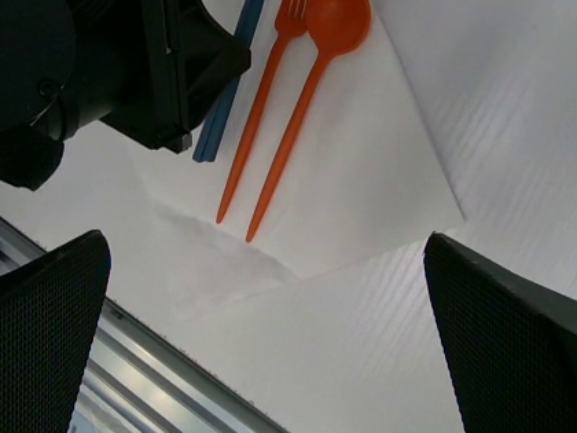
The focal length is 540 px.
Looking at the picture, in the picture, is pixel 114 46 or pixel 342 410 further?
pixel 342 410

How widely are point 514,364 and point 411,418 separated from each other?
26.1cm

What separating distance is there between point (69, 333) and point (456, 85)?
0.251 meters

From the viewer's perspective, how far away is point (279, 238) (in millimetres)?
357

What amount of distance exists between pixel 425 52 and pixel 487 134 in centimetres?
5.8

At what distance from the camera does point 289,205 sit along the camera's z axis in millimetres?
351

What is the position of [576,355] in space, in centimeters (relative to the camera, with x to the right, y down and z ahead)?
(4.1, 1.9, 7.8)

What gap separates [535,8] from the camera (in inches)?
11.03

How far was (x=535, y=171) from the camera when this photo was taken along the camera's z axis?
292 millimetres

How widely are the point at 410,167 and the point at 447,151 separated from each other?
0.022 m

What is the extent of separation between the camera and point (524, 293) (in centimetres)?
10.2

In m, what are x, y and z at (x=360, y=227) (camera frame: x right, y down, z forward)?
(0.044, 0.006, 0.333)

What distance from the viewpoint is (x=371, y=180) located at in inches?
12.84

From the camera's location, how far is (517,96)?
0.290 metres

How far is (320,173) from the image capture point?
33.8cm

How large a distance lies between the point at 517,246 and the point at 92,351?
0.330m

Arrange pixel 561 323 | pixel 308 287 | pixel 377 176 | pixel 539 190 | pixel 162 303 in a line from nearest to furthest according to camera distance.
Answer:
pixel 561 323
pixel 539 190
pixel 377 176
pixel 308 287
pixel 162 303

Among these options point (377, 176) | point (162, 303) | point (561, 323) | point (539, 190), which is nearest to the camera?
point (561, 323)

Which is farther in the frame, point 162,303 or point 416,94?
point 162,303

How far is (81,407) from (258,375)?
0.176m

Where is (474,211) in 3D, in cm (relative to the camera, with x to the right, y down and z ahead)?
(10.5, -0.3, 30.7)

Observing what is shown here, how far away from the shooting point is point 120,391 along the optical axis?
432 millimetres

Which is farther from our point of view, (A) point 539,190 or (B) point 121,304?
(B) point 121,304
